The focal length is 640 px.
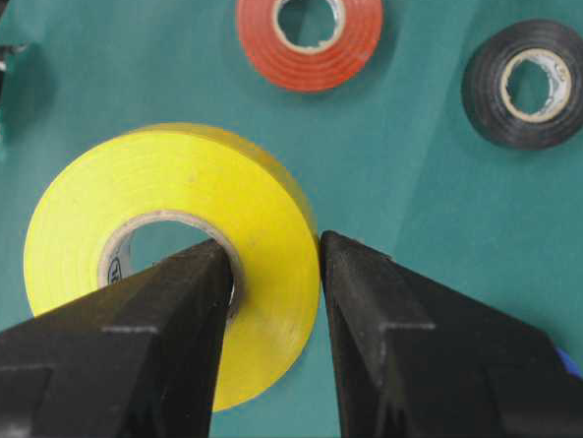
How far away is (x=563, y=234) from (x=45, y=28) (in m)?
0.294

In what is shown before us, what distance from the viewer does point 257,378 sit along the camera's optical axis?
151mm

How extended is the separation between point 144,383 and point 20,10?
292mm

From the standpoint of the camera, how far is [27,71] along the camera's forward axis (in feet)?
1.061

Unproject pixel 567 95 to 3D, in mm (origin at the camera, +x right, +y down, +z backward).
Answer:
(138, -61, -322)

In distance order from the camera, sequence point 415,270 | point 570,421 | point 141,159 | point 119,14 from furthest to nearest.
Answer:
point 415,270, point 119,14, point 141,159, point 570,421

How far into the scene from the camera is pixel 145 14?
12.68 inches

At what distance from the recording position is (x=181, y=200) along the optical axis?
0.135 metres

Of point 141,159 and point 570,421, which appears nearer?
point 570,421

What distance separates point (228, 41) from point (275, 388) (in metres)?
0.189

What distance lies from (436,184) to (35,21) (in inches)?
8.77

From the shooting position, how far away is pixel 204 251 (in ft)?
0.428

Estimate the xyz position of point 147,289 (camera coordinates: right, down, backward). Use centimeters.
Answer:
(-2.4, 1.2, -10.5)

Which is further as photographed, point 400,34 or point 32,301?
point 400,34

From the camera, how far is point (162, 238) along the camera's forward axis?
339 millimetres

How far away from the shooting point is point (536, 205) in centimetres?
34.8

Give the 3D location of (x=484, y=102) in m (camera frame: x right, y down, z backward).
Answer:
(0.096, -0.058, -0.320)

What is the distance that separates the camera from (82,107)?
12.94 inches

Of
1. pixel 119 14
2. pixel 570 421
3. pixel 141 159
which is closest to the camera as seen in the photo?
pixel 570 421

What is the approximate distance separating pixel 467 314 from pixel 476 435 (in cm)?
2.0

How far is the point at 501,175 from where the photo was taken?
0.344 metres

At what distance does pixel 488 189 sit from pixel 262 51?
0.141 m
